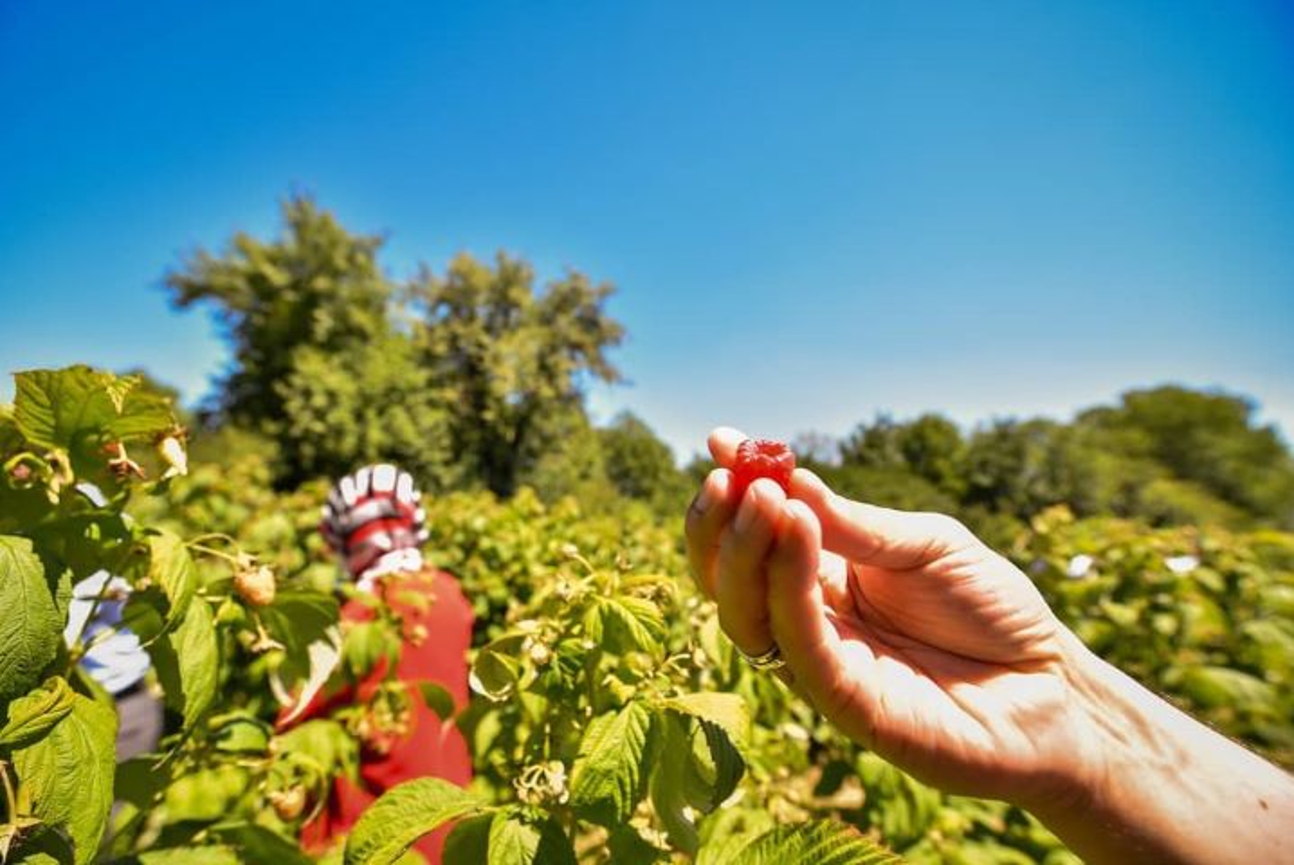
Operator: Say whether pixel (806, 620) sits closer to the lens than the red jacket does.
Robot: yes
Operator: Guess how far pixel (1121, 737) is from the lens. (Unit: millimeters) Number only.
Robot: 912
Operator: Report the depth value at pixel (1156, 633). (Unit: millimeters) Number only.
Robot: 2019
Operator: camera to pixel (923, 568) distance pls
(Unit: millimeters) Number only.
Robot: 905
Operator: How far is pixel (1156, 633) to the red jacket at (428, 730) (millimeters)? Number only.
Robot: 2024
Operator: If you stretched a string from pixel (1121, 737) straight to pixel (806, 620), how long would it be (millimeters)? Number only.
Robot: 500
